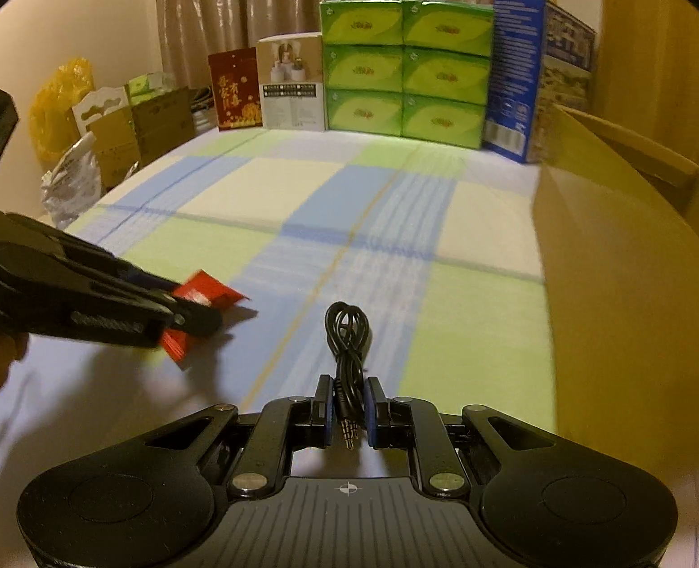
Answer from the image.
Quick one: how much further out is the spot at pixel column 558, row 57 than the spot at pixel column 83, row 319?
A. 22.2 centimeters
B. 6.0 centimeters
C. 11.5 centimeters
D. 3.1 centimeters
A
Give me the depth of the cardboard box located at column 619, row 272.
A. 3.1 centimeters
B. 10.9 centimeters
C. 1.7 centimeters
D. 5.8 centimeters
B
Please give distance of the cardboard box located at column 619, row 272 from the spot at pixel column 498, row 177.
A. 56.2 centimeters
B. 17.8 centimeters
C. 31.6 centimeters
C
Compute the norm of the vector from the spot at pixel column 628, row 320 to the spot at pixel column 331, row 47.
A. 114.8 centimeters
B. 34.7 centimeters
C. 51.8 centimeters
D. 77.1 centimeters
C
